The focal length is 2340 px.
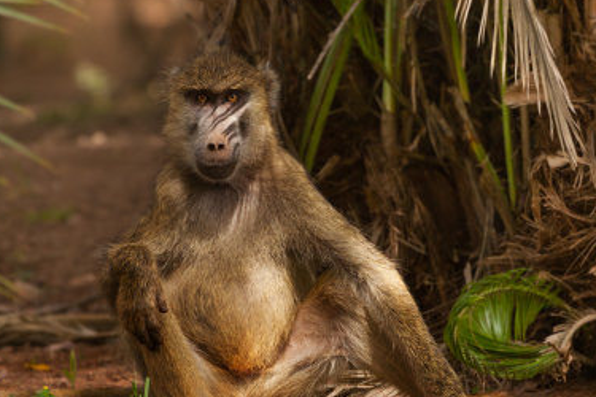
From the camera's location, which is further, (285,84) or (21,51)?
(21,51)

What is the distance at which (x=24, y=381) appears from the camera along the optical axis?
1171 cm

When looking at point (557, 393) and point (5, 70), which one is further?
point (5, 70)

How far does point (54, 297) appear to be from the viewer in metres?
15.2

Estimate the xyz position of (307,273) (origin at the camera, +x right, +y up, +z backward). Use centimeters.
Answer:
(4, -33, -1017)

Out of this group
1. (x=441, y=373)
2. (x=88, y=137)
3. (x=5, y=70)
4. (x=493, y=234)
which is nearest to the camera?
(x=441, y=373)

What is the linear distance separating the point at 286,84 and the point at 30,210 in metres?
5.69

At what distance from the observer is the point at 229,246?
973 cm

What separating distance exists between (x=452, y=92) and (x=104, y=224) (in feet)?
19.9

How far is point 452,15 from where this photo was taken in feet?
35.2

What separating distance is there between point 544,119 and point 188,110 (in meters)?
1.72

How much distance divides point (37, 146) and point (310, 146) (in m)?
9.01

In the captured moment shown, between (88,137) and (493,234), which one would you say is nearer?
(493,234)

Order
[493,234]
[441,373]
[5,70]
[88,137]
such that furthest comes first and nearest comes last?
[5,70] → [88,137] → [493,234] → [441,373]

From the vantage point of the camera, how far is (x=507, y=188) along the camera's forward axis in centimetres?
1104

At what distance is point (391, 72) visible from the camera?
11068mm

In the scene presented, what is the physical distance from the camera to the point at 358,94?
11.7 m

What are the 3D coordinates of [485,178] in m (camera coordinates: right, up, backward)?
(0.87, 0.09, -10.88)

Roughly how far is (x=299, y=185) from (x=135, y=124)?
42.9ft

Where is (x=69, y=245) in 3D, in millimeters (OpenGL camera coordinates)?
(-1595, -327, -16386)

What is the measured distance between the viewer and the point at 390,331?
952 cm

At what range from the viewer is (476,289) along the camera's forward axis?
33.7 feet

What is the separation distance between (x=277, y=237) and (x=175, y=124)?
25.2 inches
